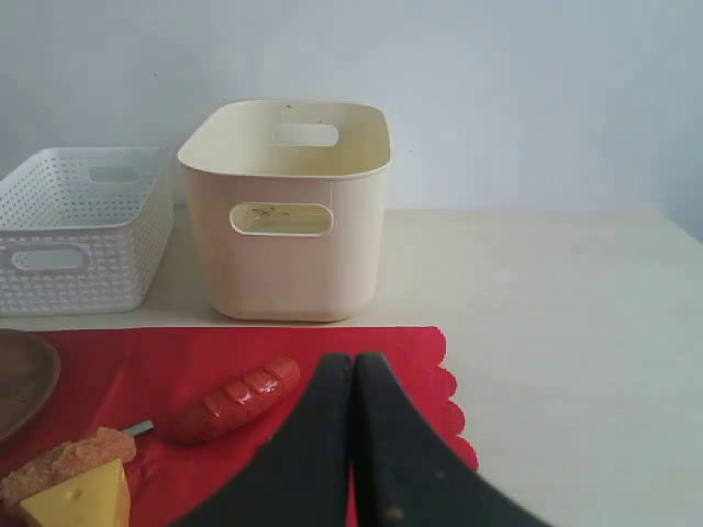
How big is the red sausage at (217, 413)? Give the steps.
True size ≈ 9.5 cm
Edge pixels: (173, 438), (299, 369)
Size in the image = √((299 − 173)² + (438 − 369)²) = 144 px
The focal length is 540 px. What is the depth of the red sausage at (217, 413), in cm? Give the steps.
Distance = focal length × true size ÷ size in the image = 540 × 9.5 ÷ 144 = 35.6 cm
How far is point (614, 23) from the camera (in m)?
0.604
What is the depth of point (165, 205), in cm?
57.7
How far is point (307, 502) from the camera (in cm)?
6.5
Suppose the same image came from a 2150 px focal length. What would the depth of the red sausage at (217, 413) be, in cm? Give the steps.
Distance = focal length × true size ÷ size in the image = 2150 × 9.5 ÷ 144 = 141.8 cm
